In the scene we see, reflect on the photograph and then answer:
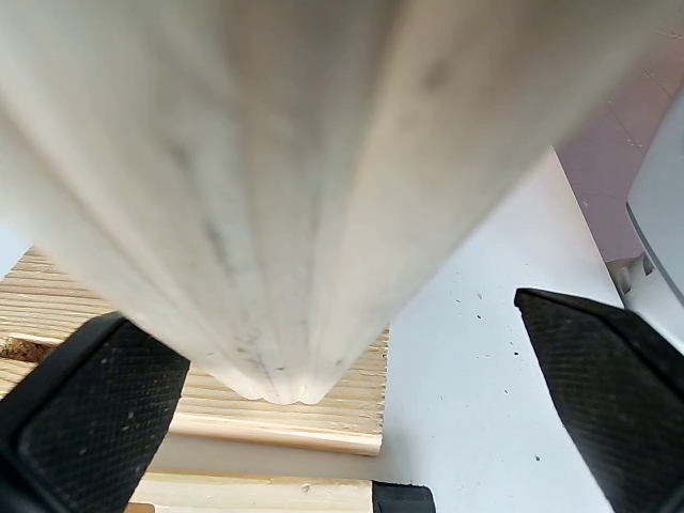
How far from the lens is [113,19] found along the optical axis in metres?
0.043

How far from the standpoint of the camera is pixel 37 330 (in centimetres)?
12.2

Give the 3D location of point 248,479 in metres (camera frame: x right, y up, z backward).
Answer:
(-0.044, -0.085, -0.137)

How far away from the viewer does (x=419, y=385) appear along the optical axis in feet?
0.613

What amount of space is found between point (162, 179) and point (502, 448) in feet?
0.622

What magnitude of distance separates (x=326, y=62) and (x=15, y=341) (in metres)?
0.155

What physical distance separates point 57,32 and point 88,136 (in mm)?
14

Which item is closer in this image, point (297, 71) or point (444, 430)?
point (297, 71)

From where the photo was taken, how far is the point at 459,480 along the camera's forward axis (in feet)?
0.519

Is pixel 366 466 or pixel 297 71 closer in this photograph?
pixel 297 71

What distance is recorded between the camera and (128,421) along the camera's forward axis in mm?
64

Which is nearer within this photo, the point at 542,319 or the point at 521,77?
the point at 521,77

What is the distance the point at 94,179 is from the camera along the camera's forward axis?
52mm

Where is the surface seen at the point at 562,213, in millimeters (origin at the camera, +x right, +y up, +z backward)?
(183, 56, -284)

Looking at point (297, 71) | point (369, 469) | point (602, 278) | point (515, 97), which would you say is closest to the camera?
point (297, 71)

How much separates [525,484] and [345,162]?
0.600ft

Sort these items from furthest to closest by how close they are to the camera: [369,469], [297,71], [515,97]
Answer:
[369,469]
[515,97]
[297,71]

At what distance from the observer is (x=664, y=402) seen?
0.052 metres

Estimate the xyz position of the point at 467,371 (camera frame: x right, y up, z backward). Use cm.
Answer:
(6.8, -5.6, -19.3)

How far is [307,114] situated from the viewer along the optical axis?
4.3 cm

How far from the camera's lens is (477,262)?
24.6 centimetres

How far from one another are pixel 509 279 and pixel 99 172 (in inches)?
9.55

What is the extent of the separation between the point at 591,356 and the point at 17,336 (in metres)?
0.183
